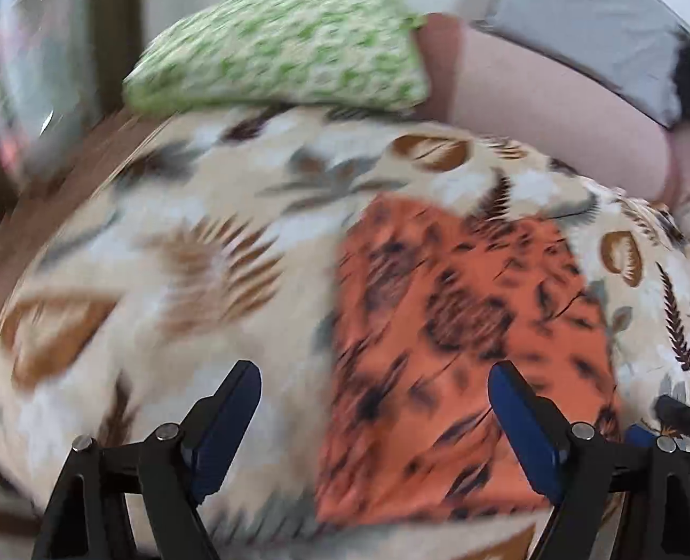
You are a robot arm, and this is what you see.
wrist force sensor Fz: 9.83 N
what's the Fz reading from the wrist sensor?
The wrist force sensor reads 9.83 N on Fz.
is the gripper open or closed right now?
The gripper is open, with a wide gap between its fingers.
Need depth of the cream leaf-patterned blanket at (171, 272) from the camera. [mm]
Approx. 269 millimeters.
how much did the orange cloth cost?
I can't tell the cloth's price from a photo.
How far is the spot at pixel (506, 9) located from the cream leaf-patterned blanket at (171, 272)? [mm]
Approx. 808 millimeters.
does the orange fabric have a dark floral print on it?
Yes, it has dark flowers and leaves printed on it.
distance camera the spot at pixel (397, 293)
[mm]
Approx. 229 millimeters.
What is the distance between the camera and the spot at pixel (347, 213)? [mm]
Approx. 350 millimeters.
